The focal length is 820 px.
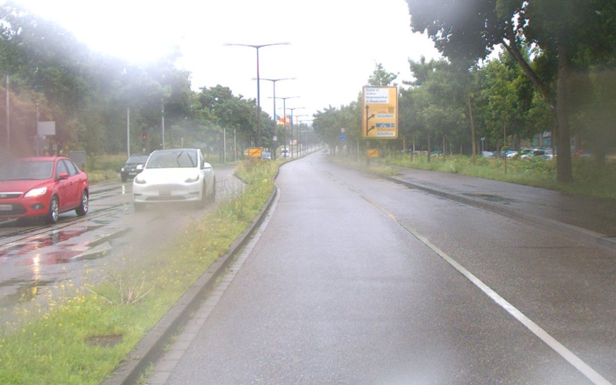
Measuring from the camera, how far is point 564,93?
94.1 ft

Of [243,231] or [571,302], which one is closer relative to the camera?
[571,302]

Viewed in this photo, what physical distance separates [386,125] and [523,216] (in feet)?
165

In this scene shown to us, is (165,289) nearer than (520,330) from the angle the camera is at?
No

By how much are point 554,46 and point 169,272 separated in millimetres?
24562

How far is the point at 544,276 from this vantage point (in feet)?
34.0

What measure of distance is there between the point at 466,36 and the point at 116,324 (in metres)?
26.8

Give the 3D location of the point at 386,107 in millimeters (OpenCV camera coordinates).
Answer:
(6667, -6916, 69312)

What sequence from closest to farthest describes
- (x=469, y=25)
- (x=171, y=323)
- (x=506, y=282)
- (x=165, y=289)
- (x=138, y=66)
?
(x=171, y=323)
(x=165, y=289)
(x=506, y=282)
(x=469, y=25)
(x=138, y=66)

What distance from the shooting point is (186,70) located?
69.0 meters

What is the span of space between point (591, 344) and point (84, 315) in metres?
4.14

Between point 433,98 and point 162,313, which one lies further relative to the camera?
point 433,98

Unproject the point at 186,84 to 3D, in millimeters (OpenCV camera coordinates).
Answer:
(-9942, -8442, 67295)

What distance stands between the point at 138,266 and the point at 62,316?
2.95 meters

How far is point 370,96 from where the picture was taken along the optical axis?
69.3 m

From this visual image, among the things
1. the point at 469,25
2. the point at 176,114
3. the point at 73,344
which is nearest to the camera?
the point at 73,344

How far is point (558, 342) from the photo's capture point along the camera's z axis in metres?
6.72

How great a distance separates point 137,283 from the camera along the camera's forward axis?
27.8ft

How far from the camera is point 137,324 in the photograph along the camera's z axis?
262 inches

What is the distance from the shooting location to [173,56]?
2666 inches

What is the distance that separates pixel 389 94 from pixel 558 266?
5862cm

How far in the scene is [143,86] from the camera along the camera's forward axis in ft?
219

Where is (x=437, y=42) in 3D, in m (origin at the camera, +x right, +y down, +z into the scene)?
(5.02, -5.56, 31.55)
